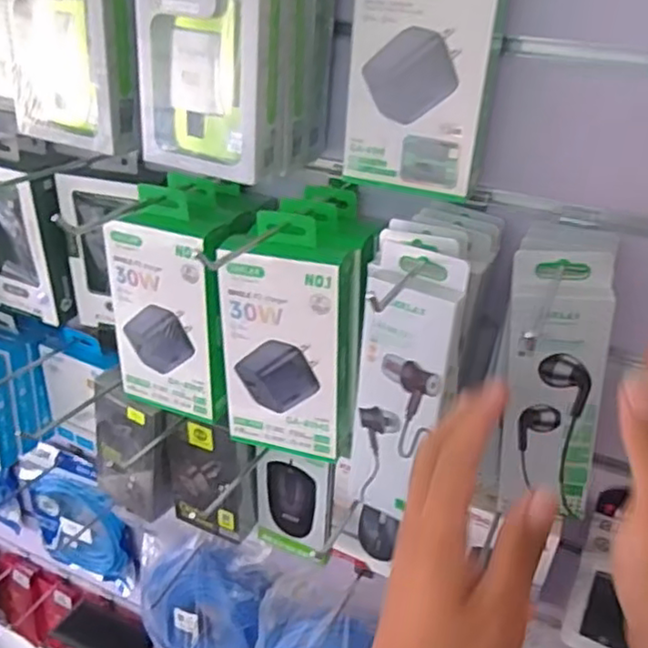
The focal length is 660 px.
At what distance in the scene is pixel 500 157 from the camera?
1.708 ft

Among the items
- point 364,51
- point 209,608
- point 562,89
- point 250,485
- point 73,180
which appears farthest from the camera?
point 209,608

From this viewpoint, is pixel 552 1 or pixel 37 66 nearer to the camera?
pixel 37 66

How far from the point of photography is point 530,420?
1.502 feet

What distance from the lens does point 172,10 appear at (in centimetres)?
40.6

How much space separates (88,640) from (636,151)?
957 millimetres

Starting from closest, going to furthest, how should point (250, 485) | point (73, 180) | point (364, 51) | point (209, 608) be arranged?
point (364, 51), point (73, 180), point (250, 485), point (209, 608)

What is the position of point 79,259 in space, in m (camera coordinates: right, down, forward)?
(-0.235, -0.062, 0.636)

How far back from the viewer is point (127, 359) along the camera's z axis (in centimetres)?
55.7

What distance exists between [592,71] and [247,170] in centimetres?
26.0

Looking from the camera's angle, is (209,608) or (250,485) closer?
(250,485)

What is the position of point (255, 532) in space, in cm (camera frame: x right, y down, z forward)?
(-7.5, 22.7, 71.9)

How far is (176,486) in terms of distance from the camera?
66.0 cm

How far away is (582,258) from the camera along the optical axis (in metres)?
0.413

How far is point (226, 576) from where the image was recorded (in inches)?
29.54

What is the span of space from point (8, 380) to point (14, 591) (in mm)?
538

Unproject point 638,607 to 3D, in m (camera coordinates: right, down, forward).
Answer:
(0.142, 0.128, 0.299)

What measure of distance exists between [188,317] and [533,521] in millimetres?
293

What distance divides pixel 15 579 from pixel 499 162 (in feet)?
3.206

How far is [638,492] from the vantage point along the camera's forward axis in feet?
0.991

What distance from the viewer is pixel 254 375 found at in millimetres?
501

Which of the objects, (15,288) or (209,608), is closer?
(15,288)

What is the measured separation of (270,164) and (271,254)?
6.0 centimetres
